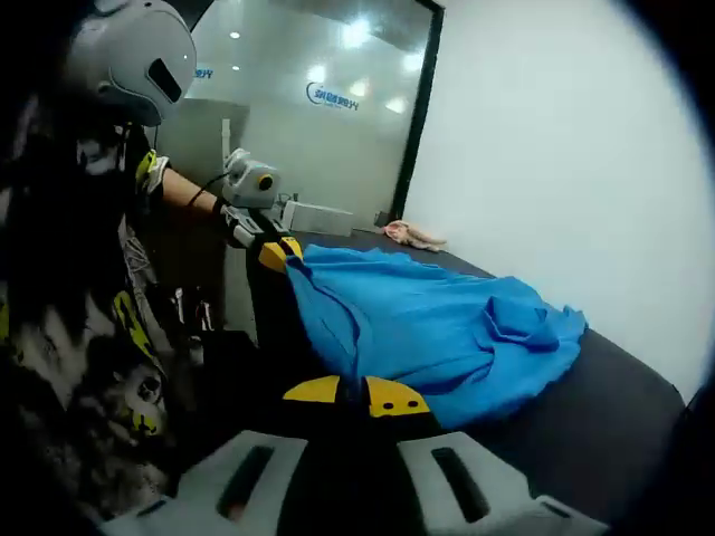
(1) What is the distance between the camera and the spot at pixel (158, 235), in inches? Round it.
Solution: Depth: 29 inches.
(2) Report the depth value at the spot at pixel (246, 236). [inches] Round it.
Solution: Somewhere near 11 inches.
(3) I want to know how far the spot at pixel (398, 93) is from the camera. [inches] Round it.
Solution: The camera is 35 inches from the spot at pixel (398, 93).
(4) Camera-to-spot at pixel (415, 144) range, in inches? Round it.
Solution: Its depth is about 40 inches.
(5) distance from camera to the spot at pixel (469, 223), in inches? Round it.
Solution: The spot at pixel (469, 223) sits about 30 inches away.
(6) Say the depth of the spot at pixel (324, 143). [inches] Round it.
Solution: The spot at pixel (324, 143) sits about 35 inches away.
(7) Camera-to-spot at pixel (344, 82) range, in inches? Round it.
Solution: 31 inches from the camera.
